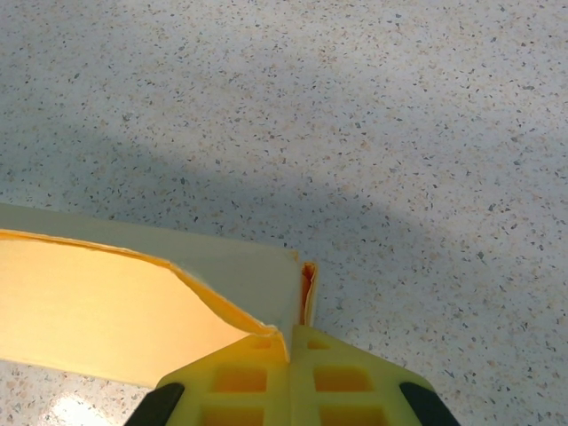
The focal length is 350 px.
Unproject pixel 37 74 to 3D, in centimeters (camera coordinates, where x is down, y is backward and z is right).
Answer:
(-11.5, -27.6, -19.9)

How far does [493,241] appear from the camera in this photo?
0.202m

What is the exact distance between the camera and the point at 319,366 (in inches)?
2.78

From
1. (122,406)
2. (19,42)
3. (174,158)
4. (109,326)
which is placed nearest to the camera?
(109,326)

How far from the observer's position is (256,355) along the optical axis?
74 mm

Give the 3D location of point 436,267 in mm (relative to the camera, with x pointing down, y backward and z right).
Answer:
(29, -200, 87)

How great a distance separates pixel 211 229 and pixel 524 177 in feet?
0.650

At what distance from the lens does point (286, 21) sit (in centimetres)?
27.5

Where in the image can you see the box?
[114, 302]

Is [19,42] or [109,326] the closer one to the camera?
[109,326]

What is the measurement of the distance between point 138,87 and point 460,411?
29.5 cm

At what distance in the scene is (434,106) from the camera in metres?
0.237

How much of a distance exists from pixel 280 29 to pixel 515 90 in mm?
176

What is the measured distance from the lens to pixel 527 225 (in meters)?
0.204

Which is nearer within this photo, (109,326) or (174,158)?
(109,326)

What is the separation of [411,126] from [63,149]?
246 millimetres

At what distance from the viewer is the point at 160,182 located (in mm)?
233

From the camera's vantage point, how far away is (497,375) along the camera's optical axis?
0.178m
